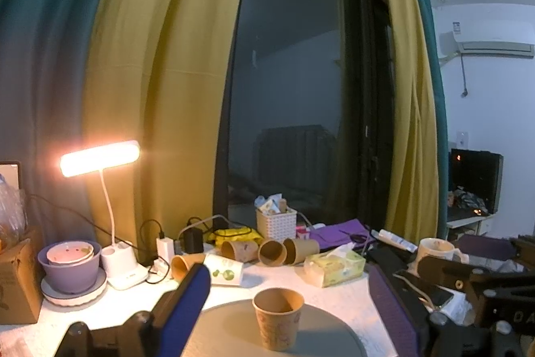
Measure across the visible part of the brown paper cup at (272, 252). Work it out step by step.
True span ≈ 7.7 cm
Edges: (258, 252), (286, 252)
Span in pixels = 286 - 258 = 28 px
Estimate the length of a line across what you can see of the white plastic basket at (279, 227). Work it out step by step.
True span ≈ 11.5 cm
Edges: (257, 225), (296, 224)
Span in pixels = √((296 - 257)² + (225 - 224)²) = 39 px
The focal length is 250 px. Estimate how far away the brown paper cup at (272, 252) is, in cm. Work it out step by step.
Depth = focal length · true span / span in pixels = 250 · 7.7 / 28 = 68.8 cm
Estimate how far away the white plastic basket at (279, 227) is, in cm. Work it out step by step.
Depth = focal length · true span / span in pixels = 250 · 11.5 / 39 = 73.7 cm
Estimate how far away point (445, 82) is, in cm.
171.8
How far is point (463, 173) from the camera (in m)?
1.549
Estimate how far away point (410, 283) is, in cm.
49.2
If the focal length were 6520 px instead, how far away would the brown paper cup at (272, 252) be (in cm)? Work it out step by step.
Depth = focal length · true span / span in pixels = 6520 · 7.7 / 28 = 1793.0 cm
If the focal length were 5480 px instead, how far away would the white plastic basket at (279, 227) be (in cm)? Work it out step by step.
Depth = focal length · true span / span in pixels = 5480 · 11.5 / 39 = 1615.9 cm
